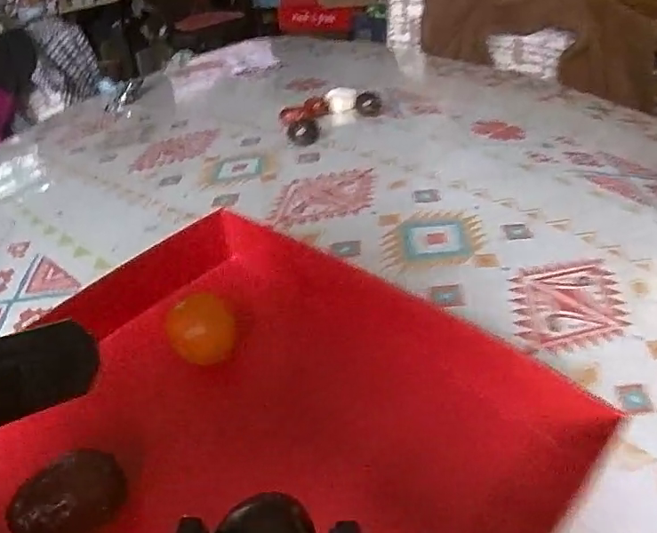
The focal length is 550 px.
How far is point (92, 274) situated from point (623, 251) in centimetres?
34.6

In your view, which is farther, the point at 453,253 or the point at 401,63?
the point at 401,63

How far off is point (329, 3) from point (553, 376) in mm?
2718

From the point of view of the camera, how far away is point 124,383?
0.797ft

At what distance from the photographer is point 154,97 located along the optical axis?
2.170ft

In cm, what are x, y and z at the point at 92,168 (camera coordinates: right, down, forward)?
(-21.9, -10.3, 48.4)

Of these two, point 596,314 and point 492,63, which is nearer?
point 596,314

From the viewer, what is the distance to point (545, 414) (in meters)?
0.20

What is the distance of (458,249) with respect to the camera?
0.33m

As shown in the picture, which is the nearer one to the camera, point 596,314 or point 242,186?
point 596,314

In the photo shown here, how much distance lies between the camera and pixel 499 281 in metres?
0.30

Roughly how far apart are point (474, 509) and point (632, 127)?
1.655 ft

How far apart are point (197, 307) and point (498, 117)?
1.307ft

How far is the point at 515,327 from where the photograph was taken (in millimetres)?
267

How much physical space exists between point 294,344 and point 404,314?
5.6cm

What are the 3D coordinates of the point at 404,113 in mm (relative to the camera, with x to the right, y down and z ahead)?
(77, -154, 527)

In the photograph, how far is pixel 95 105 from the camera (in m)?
0.69

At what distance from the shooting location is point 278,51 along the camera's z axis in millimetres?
804

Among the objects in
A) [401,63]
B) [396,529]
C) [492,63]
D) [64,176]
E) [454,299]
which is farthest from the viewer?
[492,63]

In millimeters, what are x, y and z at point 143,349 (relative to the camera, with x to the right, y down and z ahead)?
(-93, 40, 261)

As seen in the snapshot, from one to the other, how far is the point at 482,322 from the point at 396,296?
61 mm

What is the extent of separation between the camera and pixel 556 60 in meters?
0.79

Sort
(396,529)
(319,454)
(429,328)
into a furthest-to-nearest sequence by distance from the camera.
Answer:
(429,328), (319,454), (396,529)
